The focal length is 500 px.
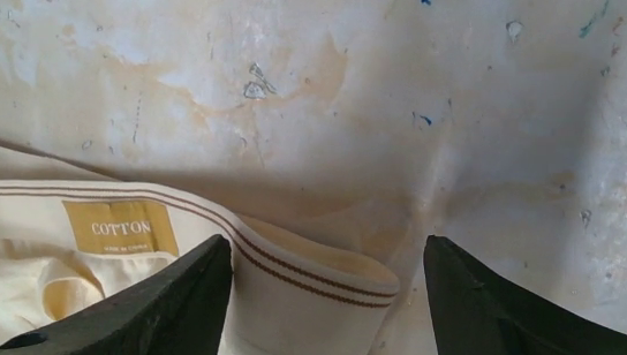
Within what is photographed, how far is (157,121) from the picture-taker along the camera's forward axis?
19.1cm

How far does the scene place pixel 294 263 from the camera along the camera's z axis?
0.15 meters

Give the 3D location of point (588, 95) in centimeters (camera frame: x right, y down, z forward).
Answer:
(7.3, -2.2, 12.7)

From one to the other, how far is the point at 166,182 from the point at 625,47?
160 mm

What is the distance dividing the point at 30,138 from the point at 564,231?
0.706ft

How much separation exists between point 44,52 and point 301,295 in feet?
0.47

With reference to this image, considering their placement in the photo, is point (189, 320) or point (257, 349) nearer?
point (189, 320)

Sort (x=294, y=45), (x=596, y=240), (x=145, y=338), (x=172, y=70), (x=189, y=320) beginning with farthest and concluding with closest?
(x=172, y=70)
(x=294, y=45)
(x=596, y=240)
(x=189, y=320)
(x=145, y=338)

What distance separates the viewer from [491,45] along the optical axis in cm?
13.4

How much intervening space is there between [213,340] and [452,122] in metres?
0.09

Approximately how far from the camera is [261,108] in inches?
6.71

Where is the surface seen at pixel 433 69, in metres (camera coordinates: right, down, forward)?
(0.035, -0.031, 0.143)

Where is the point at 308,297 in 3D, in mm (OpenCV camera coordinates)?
(-1, 36, 151)

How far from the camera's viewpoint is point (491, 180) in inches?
5.71

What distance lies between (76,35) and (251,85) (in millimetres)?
78

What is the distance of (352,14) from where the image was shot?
14.8cm

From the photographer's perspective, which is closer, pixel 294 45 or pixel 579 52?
pixel 579 52

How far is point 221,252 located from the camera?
13.7cm

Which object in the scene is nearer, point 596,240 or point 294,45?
point 596,240

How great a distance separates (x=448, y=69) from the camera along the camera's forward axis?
0.14 meters

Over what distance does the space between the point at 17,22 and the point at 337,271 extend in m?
0.16

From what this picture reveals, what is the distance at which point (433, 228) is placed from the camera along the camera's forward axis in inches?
6.20

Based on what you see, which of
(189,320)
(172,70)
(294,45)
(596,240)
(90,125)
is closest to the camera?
(189,320)
